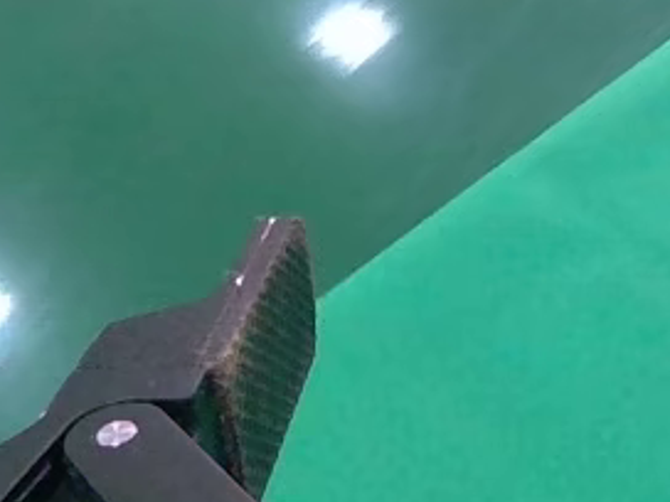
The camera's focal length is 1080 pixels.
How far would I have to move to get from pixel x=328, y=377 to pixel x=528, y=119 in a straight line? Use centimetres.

18.0

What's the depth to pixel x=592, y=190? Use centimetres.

54.9

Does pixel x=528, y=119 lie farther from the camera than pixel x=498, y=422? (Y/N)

Y

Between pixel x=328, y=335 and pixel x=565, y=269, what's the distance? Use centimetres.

12.0

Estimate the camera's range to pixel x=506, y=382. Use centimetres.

50.4

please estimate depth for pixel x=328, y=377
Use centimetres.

52.7

